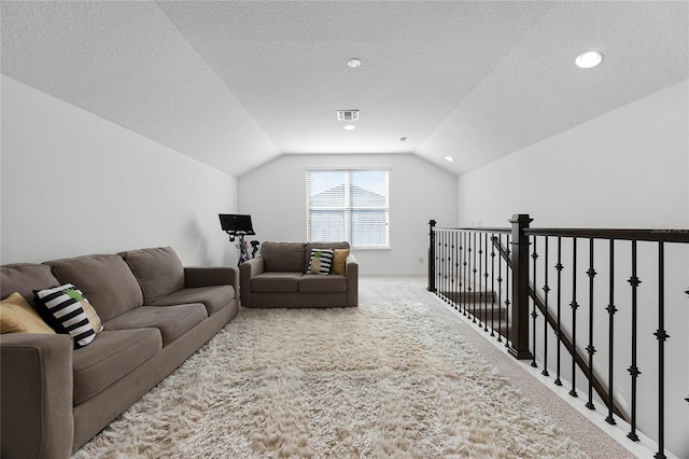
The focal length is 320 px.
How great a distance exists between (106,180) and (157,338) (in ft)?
6.15

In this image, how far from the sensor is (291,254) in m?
4.70

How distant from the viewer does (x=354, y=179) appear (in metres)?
6.83

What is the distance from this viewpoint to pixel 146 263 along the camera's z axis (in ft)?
10.1

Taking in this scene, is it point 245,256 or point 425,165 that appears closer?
point 245,256

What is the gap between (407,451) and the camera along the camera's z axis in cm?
148

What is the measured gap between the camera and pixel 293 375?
7.25ft

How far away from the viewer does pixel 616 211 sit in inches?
118

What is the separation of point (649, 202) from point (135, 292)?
4.43 metres

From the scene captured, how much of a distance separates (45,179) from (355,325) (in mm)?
2883

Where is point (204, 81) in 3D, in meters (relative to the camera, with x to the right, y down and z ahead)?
(-1.40, -1.48, 3.19)

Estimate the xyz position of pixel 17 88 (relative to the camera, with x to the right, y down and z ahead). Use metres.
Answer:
(-2.28, -0.98, 2.23)

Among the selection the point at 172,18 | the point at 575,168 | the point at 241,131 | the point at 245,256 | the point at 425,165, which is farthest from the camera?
the point at 425,165

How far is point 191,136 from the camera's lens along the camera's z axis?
4109 mm

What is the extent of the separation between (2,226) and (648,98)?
5010 mm

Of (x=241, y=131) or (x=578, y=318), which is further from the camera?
(x=241, y=131)

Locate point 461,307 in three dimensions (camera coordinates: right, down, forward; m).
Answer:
(1.48, 0.99, 4.06)

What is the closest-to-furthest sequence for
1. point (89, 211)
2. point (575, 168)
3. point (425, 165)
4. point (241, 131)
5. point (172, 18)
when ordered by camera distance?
point (172, 18), point (89, 211), point (575, 168), point (241, 131), point (425, 165)

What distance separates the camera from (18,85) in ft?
7.34

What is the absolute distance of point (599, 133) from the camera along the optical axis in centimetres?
318

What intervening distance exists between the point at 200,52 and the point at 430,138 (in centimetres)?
380

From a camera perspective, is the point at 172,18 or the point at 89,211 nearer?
the point at 172,18

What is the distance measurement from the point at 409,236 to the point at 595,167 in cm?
378
